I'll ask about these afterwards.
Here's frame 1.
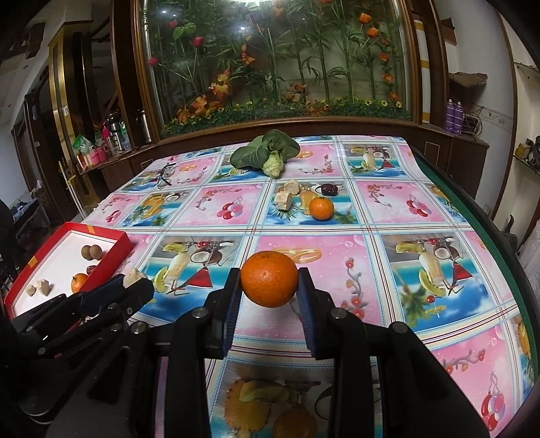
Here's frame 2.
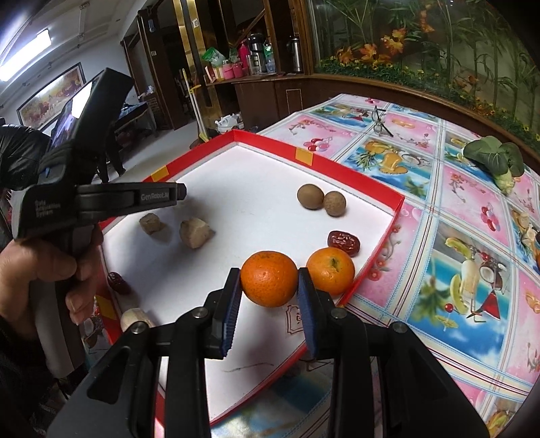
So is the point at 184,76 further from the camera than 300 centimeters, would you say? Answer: No.
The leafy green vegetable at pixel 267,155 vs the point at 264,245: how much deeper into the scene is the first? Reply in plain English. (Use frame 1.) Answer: Just about 13.1 centimeters.
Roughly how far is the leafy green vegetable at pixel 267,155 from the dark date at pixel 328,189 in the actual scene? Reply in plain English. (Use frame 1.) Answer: Straight line: 13.4 centimeters.
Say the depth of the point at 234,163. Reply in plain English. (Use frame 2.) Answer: 26.5 centimeters, roughly.
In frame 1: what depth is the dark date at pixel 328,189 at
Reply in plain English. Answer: It's roughly 29.4 centimeters from the lens.
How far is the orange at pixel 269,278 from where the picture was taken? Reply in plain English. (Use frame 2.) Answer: Looks like 10.0 centimeters.
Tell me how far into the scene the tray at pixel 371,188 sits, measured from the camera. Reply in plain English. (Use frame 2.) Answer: I'd estimate 18.3 centimeters.
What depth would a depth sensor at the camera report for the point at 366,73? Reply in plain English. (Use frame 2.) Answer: Looks like 84.0 centimeters.
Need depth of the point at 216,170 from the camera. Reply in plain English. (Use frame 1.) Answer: The camera is 45.1 centimeters from the point at 216,170.
